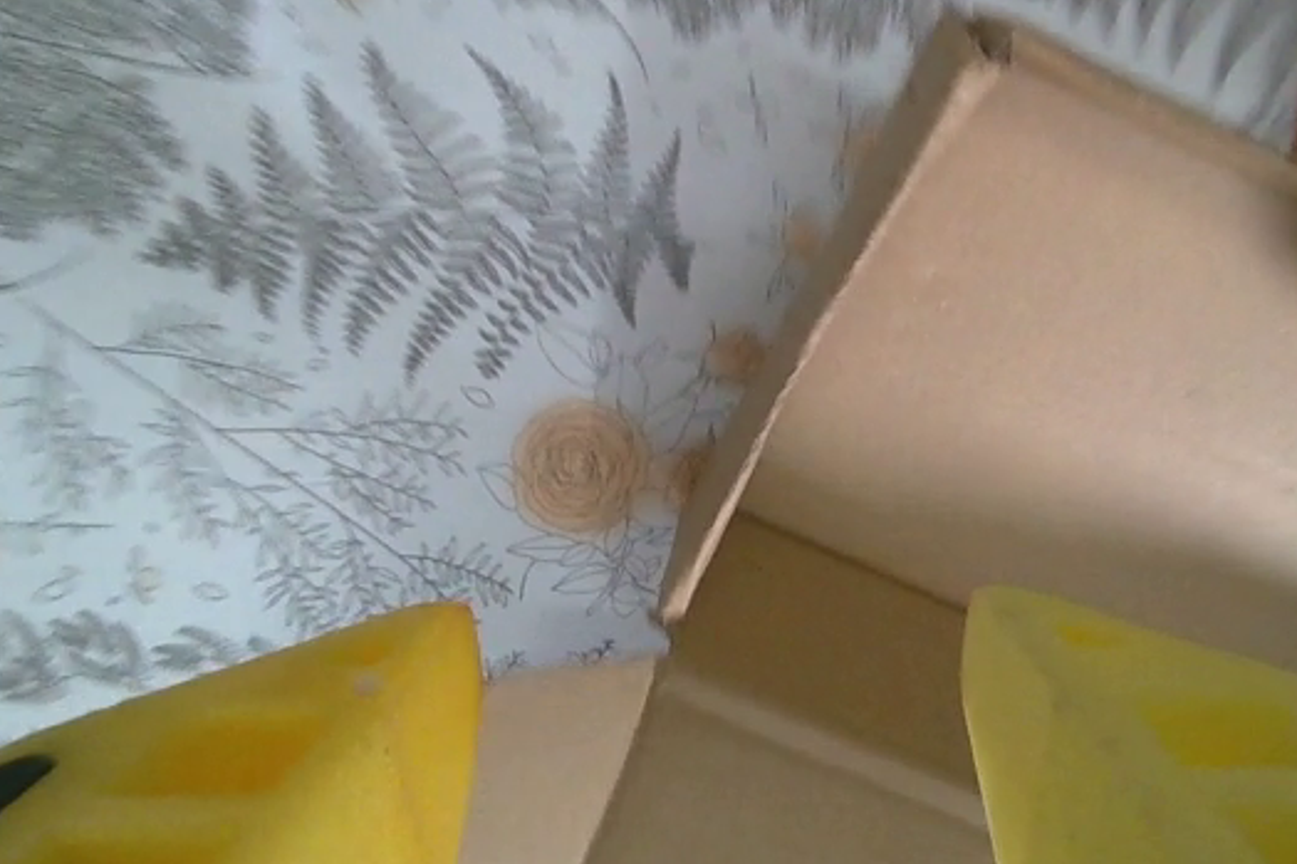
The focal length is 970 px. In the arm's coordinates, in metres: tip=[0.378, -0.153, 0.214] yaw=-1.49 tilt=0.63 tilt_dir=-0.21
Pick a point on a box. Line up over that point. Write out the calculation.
Box: at (1110, 357)
Where the gripper would land: (583, 503)
Gap right in the image ~ 0.135 m
Gap up in the image ~ 0.038 m
Image right, in the arm's axes = (cos(yaw), sin(yaw)) = (cos(-1.49), sin(-1.49)) = (0.081, -0.997)
Image up, in the arm's axes = (-sin(yaw), cos(yaw)) = (0.997, 0.081)
Move = gap right * image right + gap up * image up = 0.135 * (0.081, -0.997) + 0.038 * (0.997, 0.081) = (0.049, -0.132) m
Goal = tip + move = (0.378, -0.153) + (0.049, -0.132) = (0.427, -0.285) m
Distance to move = sqrt(0.049**2 + (-0.132)**2) = 0.141 m
Lined up before moving (within 0.02 m)? 0.141 >= 0.02, so no
